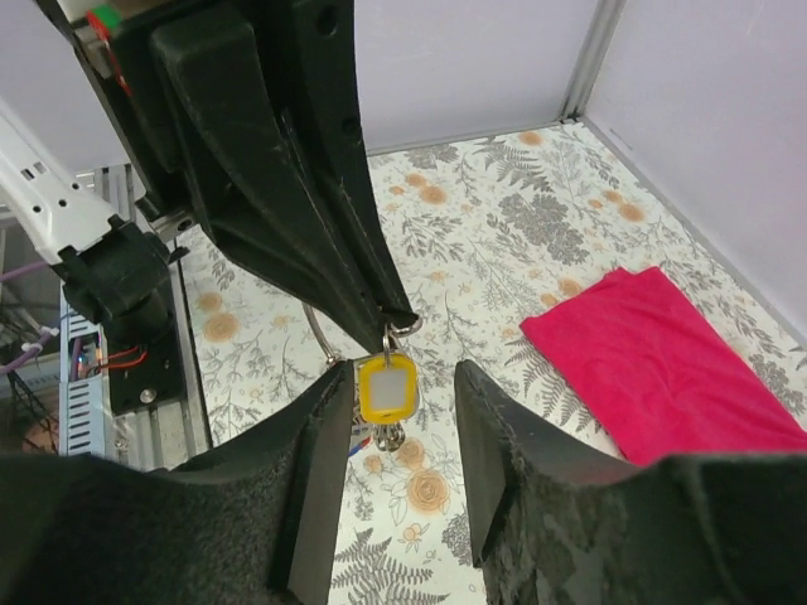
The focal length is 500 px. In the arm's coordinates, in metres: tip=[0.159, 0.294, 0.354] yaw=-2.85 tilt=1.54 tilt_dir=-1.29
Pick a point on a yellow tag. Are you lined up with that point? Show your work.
Yellow tag: pixel (387, 387)
Where the gripper would land if lowered vertically: (377, 576)
Gap right in the image: about -0.004 m
Gap up in the image: about 0.015 m
Image right, in the arm's axes = (cos(yaw), sin(yaw)) = (cos(-2.85), sin(-2.85)) = (-0.958, -0.287)
Image up, in the arm's axes = (-sin(yaw), cos(yaw)) = (0.287, -0.958)
Move = gap right * image right + gap up * image up = -0.004 * (-0.958, -0.287) + 0.015 * (0.287, -0.958) = (0.008, -0.013) m
New position = tip + move = (0.159, 0.294) + (0.008, -0.013) = (0.167, 0.281) m
Distance to move = sqrt(0.008^2 + (-0.013)^2) = 0.015 m
Lined up (within 0.02 m)? 0.015 < 0.02, so yes
